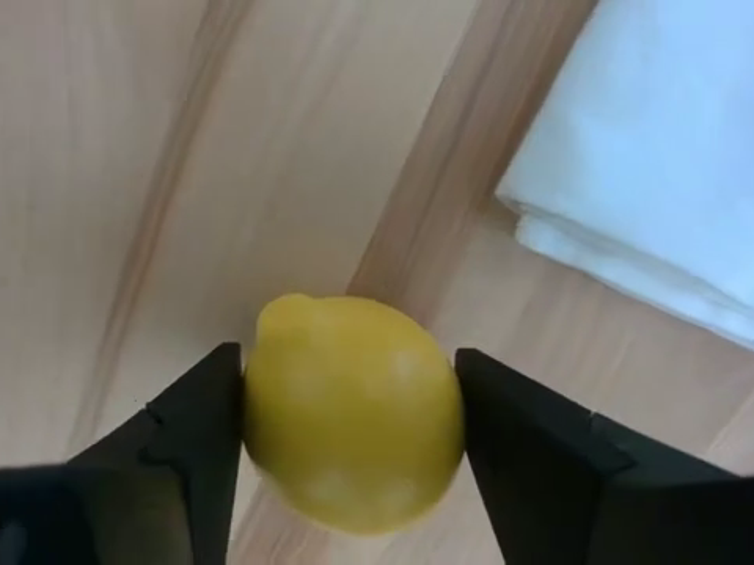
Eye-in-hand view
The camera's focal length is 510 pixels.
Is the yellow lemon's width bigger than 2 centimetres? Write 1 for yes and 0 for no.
1
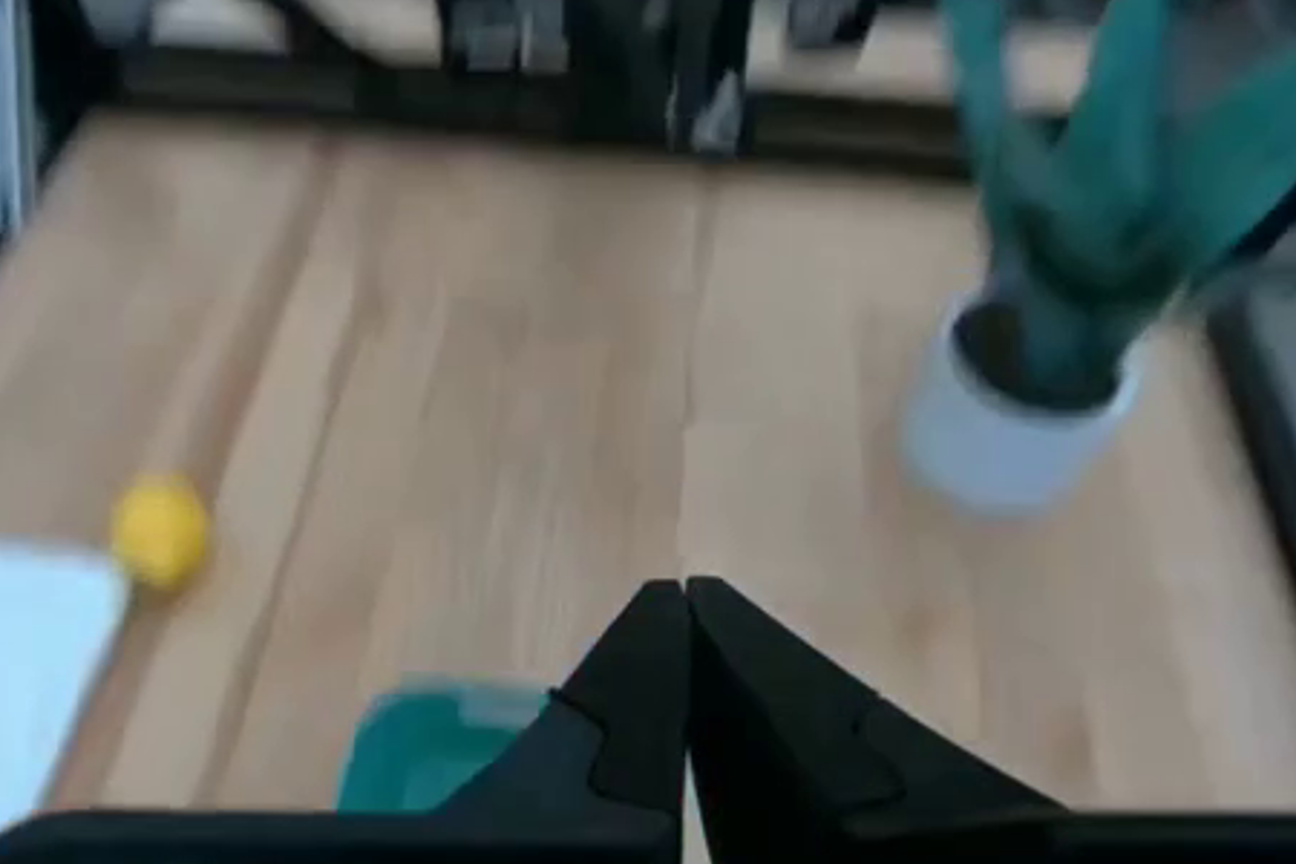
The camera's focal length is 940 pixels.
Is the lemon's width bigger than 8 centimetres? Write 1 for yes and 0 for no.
0
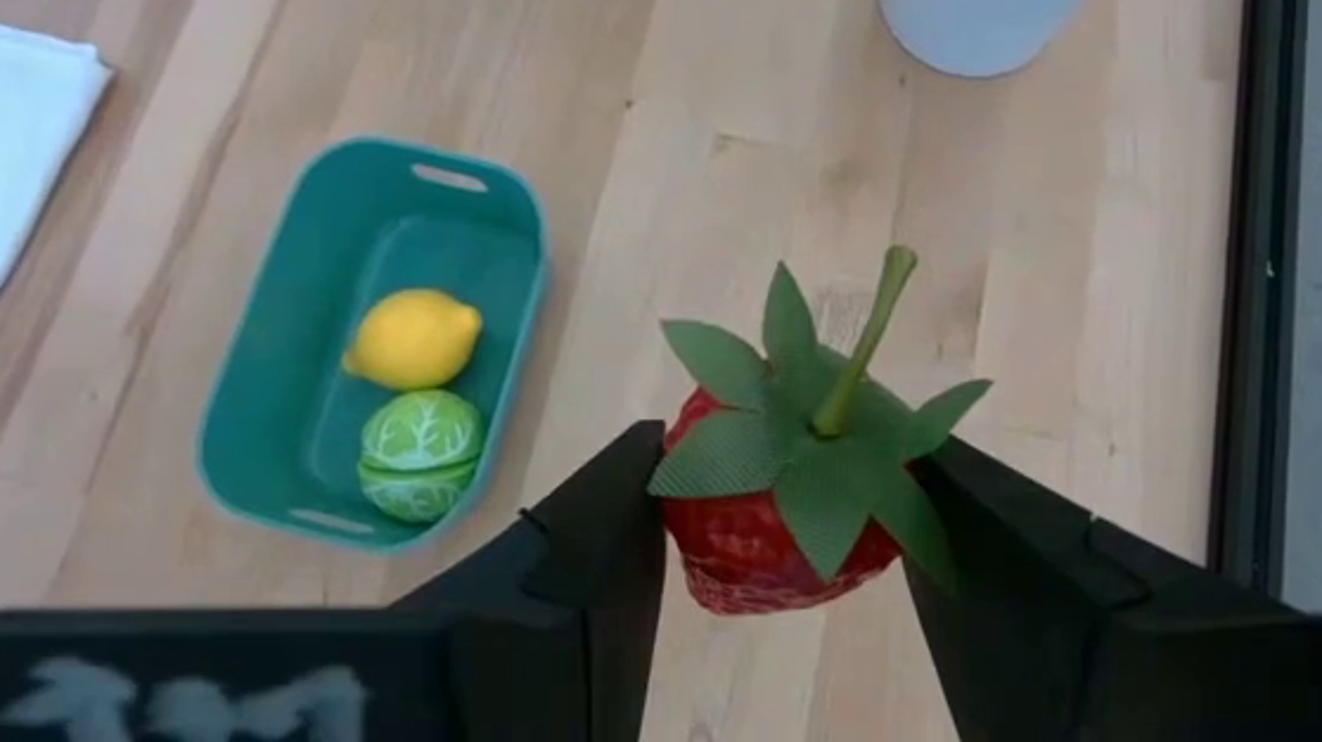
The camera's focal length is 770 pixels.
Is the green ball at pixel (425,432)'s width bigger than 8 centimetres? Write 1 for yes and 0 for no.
0
